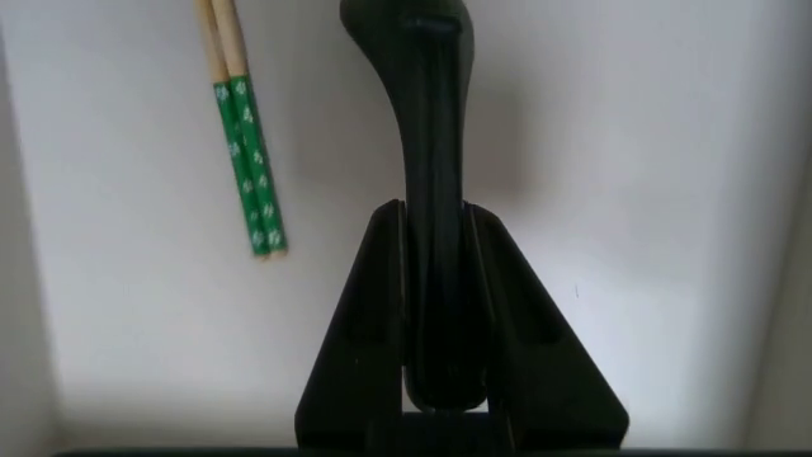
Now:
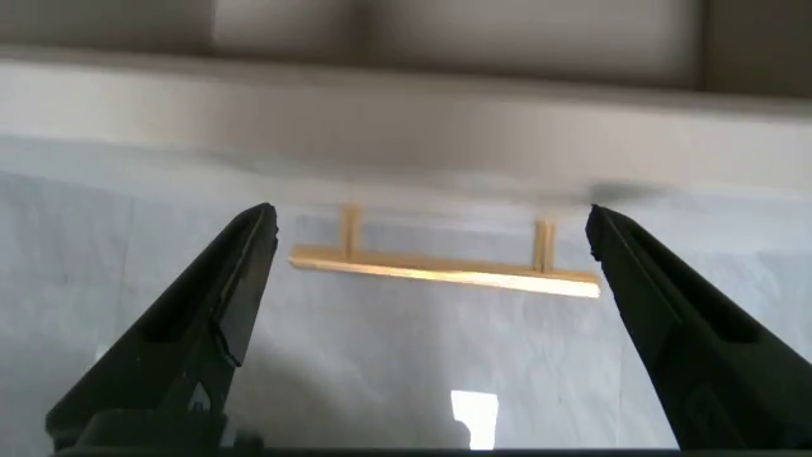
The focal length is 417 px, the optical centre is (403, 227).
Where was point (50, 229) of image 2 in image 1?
out of view
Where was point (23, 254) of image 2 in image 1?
out of view
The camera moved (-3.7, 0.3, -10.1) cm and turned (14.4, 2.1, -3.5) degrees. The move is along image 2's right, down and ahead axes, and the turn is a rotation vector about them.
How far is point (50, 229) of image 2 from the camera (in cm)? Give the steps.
In image 1: out of view, so can't triangulate
Depth ≈ 74.4 cm
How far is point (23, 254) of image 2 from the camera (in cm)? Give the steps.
In image 1: out of view, so can't triangulate
Depth ≈ 74.4 cm
